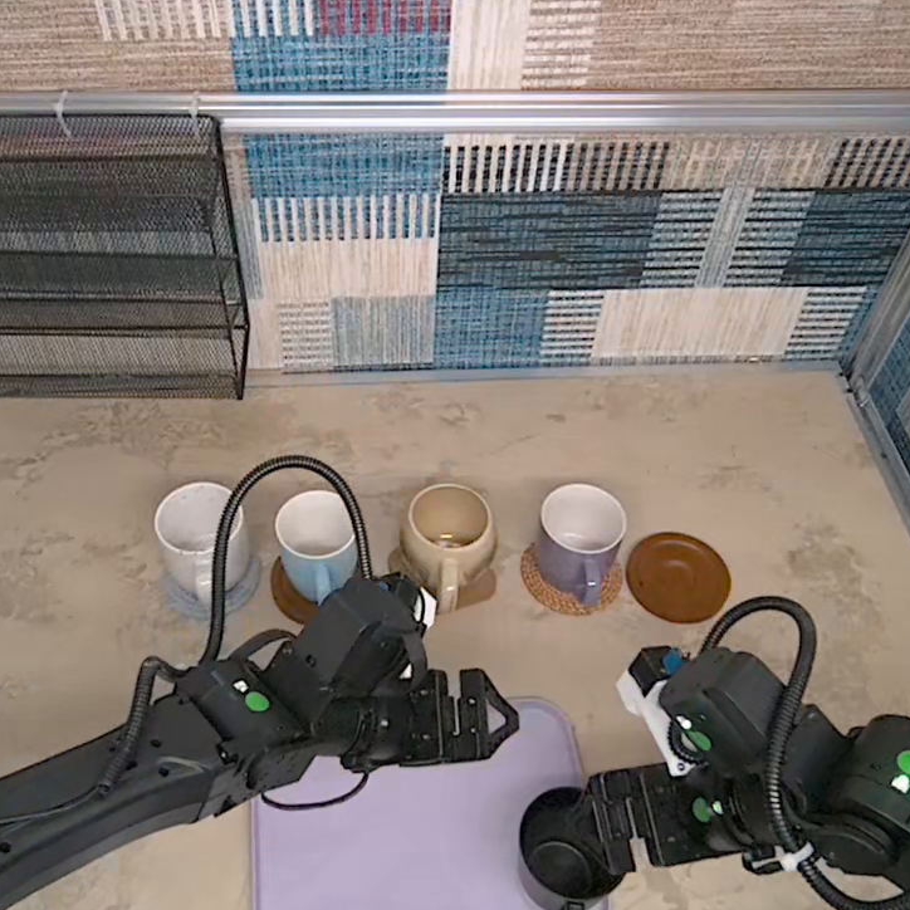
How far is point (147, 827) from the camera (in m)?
0.539
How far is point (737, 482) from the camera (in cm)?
112.5
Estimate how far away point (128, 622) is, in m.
1.003
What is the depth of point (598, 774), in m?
0.664
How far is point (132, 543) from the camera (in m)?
1.072
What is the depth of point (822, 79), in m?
0.963
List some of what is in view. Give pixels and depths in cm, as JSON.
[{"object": "woven rattan round coaster", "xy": [557, 598], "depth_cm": 101.2}, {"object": "dark brown round coaster", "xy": [683, 580], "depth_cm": 102.9}, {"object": "white mug purple handle", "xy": [581, 526], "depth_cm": 101.5}, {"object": "black wire shelf rack", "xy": [43, 255], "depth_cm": 111.5}]
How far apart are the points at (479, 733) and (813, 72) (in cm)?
74.6
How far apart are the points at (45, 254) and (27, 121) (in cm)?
20.3
